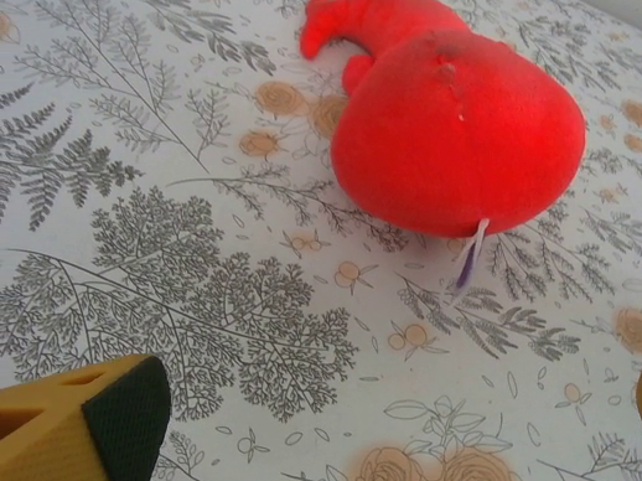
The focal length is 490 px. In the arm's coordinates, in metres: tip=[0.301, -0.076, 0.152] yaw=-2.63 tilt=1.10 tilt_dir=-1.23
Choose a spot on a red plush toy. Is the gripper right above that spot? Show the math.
Red plush toy: pixel (451, 127)
Spot straight below the gripper: (298, 469)
Gap right in the picture ~ 0.040 m
Gap up in the picture ~ 0.121 m
Picture right, in the arm's axes = (cos(yaw), sin(yaw)) = (cos(-2.63), sin(-2.63)) = (-0.872, -0.490)
Picture up, in the arm's axes = (-sin(yaw), cos(yaw)) = (0.490, -0.872)
Move = gap right * picture right + gap up * picture up = 0.040 * (-0.872, -0.490) + 0.121 * (0.490, -0.872) = (0.024, -0.125) m
Goal = tip + move = (0.301, -0.076) + (0.024, -0.125) = (0.325, -0.201) m
Distance to move = sqrt(0.024**2 + (-0.125)**2) = 0.127 m
Lined up (within 0.02 m)? 0.127 >= 0.02, so no
